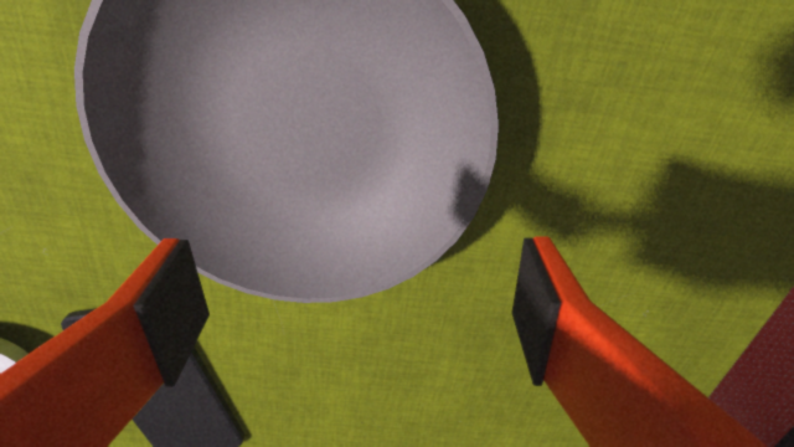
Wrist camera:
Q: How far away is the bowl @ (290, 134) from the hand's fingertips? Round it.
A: 5 inches
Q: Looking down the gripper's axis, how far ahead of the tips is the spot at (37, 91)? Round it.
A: 5 inches
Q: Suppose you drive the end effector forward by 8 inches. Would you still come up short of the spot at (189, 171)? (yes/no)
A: No
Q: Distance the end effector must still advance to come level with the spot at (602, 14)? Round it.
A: 5 inches
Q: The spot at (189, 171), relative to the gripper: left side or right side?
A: Left
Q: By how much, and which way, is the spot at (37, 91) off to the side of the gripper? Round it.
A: Left 6 inches
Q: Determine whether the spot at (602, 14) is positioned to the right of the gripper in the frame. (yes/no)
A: Yes
